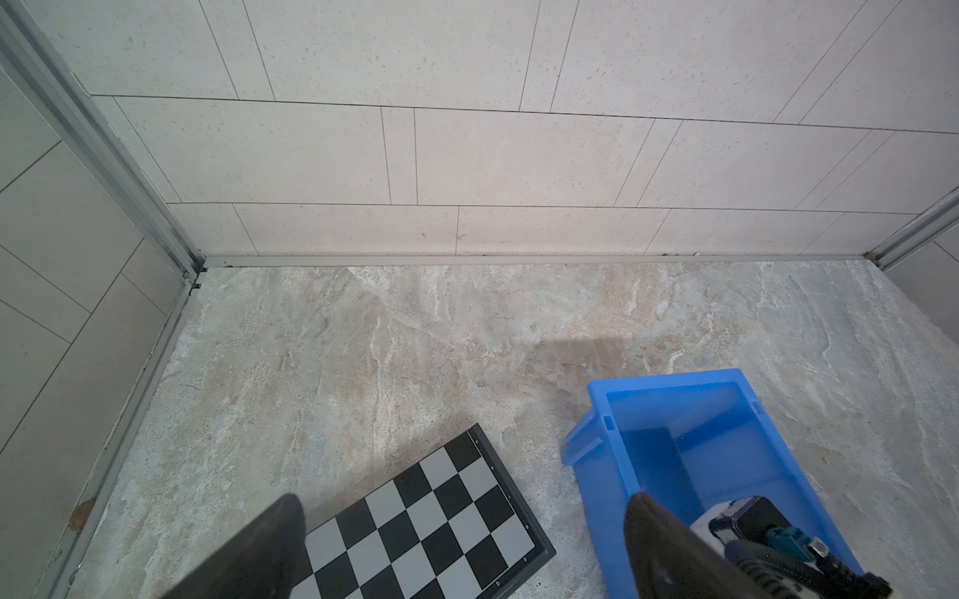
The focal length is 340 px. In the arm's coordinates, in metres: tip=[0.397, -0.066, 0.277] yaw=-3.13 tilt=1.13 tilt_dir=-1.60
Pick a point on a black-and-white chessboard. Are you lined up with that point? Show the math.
Black-and-white chessboard: pixel (431, 518)
Going straight down, the gripper lands at: (447, 554)
Gap right in the image ≈ -0.015 m
Gap up in the image ≈ 0.023 m
Image right, in the arm's axes = (cos(yaw), sin(yaw)) = (cos(-3.13), sin(-3.13)) = (-1.000, -0.012)
Image up, in the arm's axes = (-sin(yaw), cos(yaw)) = (0.012, -1.000)
Move = gap right · image right + gap up · image up = -0.015 · (-1.000, -0.012) + 0.023 · (0.012, -1.000) = (0.015, -0.023) m
New position = tip + move = (0.397, -0.066) + (0.015, -0.023) = (0.412, -0.089) m
Distance to move = √(0.015² + (-0.023)²) = 0.027 m
Lined up (within 0.02 m)? 0.027 ≥ 0.02, so no
